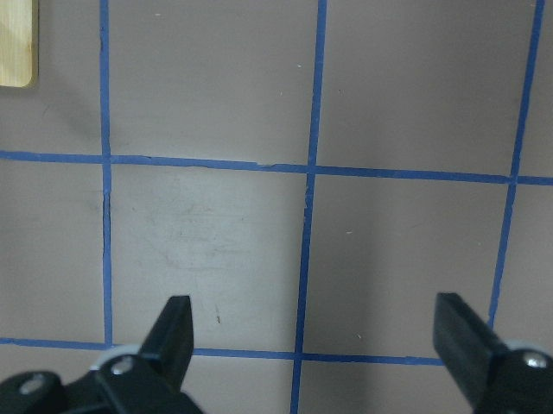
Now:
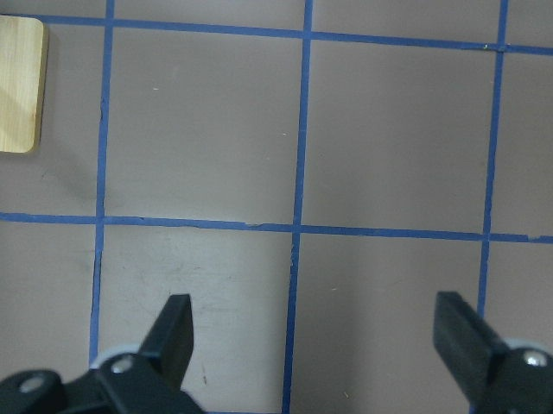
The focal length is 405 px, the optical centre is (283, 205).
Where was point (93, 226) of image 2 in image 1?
[100, 165]
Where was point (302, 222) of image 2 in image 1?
[317, 163]
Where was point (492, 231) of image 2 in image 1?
[520, 174]
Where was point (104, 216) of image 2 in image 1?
[110, 154]
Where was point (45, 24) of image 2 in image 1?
out of view
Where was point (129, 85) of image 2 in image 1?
[129, 11]
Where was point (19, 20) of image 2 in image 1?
out of view
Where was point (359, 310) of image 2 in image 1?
[374, 253]
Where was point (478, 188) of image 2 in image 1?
[509, 127]
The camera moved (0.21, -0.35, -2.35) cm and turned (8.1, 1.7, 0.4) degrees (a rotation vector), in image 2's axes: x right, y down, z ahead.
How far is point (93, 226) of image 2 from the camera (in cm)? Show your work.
In image 1: (100, 165)
Lens distortion: small
With the camera's turn undone = (100, 165) rotated by (-8.1, -1.7, -0.4) degrees = (86, 224)
Disparity in x = 86 - 93 = -7 px, too small to triangulate
Estimated depth ≈ 49.1 cm
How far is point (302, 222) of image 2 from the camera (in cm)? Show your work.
In image 1: (317, 163)
Lens distortion: small
With the camera's turn undone = (317, 163) rotated by (-8.1, -1.7, -0.4) degrees = (305, 220)
Disparity in x = 305 - 302 = 3 px, too small to triangulate
Estimated depth ≈ 50.0 cm
